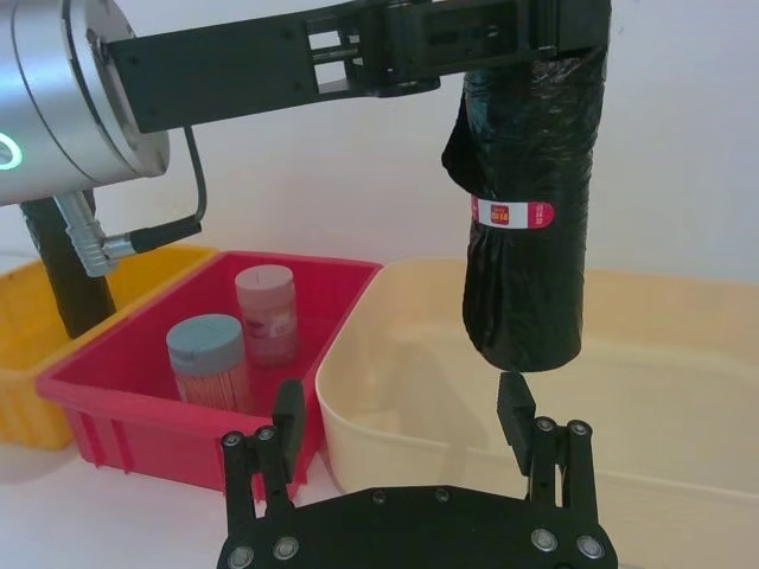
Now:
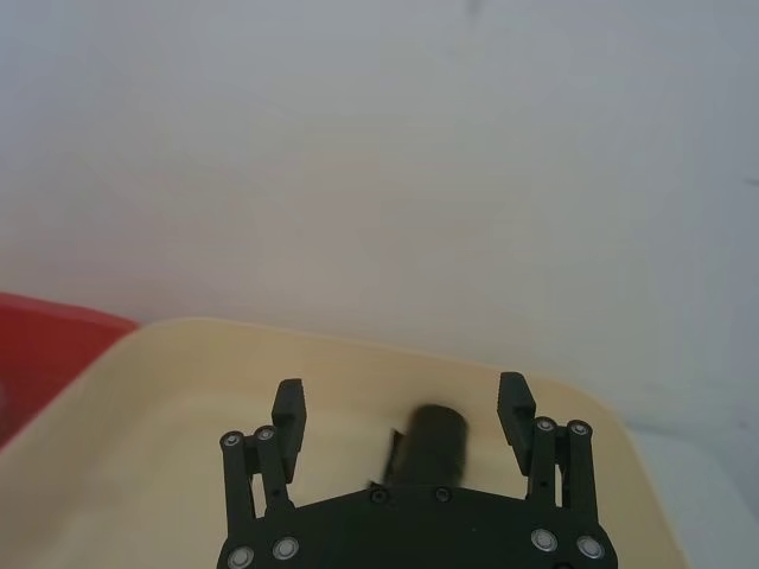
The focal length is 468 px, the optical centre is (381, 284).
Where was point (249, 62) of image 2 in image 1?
hidden
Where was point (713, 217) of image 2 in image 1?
out of view
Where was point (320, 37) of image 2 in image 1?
hidden
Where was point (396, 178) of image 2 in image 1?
[606, 146]
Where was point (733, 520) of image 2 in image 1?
out of view
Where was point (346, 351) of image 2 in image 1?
hidden
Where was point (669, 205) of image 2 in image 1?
out of view
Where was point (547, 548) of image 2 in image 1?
on the gripper
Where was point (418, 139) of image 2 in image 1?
[627, 113]
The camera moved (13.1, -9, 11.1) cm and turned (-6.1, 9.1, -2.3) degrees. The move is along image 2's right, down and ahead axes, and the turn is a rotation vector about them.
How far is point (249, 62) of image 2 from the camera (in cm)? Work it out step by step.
In image 1: hidden, so can't triangulate
Estimated depth: about 29.2 cm
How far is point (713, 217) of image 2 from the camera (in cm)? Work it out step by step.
In image 1: out of view, so can't triangulate
Estimated depth: about 28.7 cm
